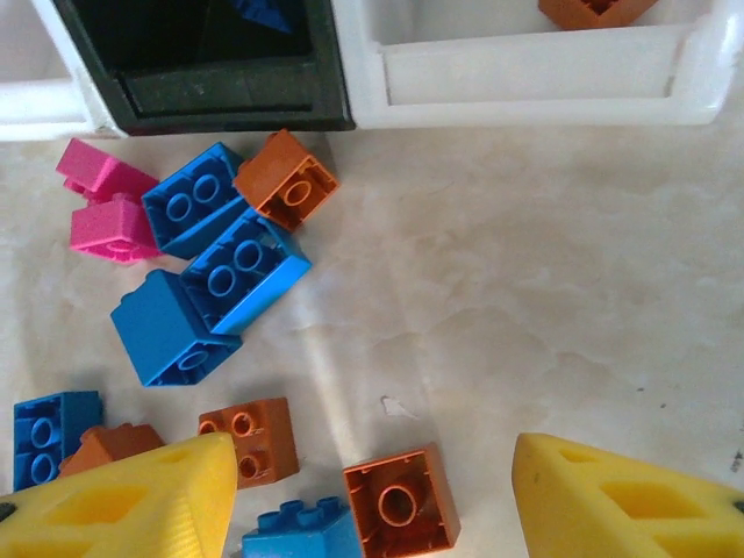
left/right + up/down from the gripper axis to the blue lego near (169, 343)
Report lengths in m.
left 0.08 m; down 0.03 m
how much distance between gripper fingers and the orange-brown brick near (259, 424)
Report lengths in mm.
97 mm
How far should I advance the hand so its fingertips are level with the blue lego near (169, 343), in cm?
9 cm
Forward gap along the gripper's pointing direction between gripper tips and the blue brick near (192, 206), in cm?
13 cm
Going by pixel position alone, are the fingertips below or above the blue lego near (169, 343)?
below
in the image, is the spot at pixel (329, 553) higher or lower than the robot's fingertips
lower
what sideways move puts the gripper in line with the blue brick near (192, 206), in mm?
left 81 mm
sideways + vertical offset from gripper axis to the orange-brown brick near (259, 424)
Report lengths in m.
left 0.04 m; down 0.05 m
